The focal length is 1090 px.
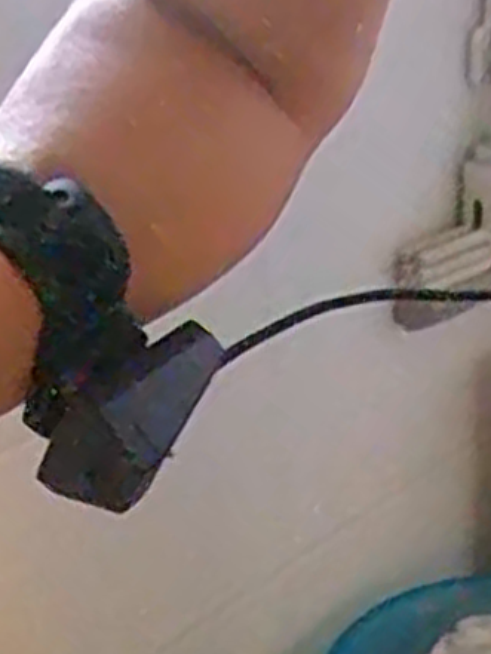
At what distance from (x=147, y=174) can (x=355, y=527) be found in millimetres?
978

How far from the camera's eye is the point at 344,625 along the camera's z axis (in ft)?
4.167

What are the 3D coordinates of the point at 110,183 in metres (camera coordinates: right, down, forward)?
(-0.043, -0.045, 0.349)

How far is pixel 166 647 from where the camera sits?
44.51 inches

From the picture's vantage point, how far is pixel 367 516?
1287mm

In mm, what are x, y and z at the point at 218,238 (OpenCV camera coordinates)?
(-9, -30, 377)

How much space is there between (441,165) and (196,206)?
0.934 metres

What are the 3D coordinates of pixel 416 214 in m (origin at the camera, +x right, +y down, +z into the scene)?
(0.192, -0.125, 1.253)

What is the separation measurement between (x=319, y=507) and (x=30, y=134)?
97.1 cm

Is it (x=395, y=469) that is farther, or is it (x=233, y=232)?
(x=395, y=469)

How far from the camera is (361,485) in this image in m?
1.282

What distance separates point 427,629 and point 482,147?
57.3 centimetres

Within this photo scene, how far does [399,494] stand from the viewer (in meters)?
1.309

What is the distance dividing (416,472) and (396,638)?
0.202 m

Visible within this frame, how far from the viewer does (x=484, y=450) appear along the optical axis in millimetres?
1361

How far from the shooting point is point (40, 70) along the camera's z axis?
357 millimetres

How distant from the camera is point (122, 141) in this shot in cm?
35.1

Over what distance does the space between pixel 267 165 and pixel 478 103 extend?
3.093ft

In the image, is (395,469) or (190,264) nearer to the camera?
(190,264)

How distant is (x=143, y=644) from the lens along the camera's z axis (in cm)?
111.1
